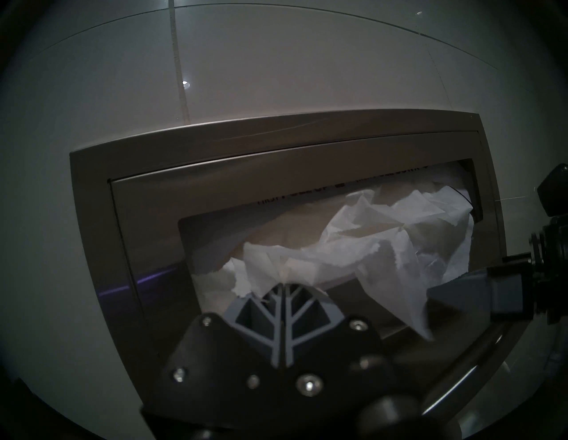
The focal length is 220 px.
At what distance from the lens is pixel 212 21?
148mm

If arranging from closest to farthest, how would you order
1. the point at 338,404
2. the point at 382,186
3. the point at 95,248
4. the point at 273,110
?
1. the point at 338,404
2. the point at 95,248
3. the point at 273,110
4. the point at 382,186

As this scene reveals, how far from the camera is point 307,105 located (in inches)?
6.64

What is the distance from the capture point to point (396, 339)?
19.9cm

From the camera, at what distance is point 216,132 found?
0.460 feet

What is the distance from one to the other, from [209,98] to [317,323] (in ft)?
0.52

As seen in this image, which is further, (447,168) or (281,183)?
(447,168)

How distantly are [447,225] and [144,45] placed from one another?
0.29m

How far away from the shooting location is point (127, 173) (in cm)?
12.3

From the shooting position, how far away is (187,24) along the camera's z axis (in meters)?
0.14

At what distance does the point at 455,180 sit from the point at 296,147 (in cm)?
20.6

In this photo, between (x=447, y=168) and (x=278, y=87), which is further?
(x=447, y=168)

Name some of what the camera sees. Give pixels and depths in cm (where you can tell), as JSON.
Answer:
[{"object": "wall dispenser", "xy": [215, 172], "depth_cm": 13.9}, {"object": "toilet seat cover", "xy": [353, 245]}]

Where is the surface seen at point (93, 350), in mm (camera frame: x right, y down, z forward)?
(-127, 87, 114)

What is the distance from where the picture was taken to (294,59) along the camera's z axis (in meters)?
0.17

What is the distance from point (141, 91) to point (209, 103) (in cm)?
4.9

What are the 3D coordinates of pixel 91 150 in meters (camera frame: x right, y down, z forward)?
(-0.122, -0.045, 0.116)

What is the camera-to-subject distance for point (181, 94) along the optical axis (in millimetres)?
140
